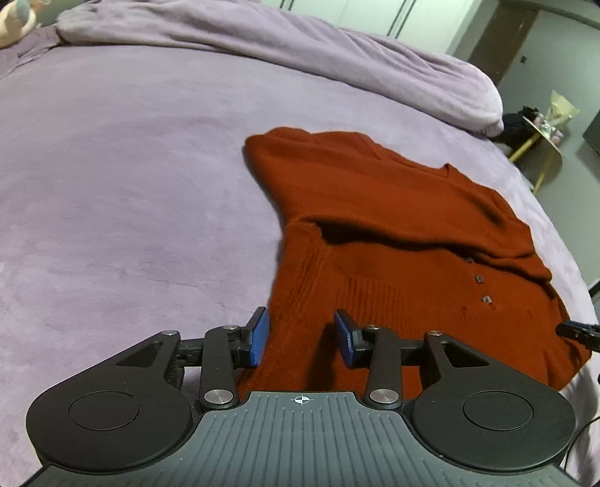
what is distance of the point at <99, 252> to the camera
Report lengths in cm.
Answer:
Roughly 16.0 cm from the viewpoint.
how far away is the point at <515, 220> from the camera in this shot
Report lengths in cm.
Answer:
Maybe 38.7 cm.
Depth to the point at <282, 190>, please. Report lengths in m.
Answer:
0.243 m from the camera.
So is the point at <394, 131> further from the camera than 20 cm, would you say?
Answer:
yep
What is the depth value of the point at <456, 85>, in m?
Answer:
0.696 m or so.
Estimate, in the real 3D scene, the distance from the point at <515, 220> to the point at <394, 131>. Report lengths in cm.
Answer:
Straight line: 27.7 cm.
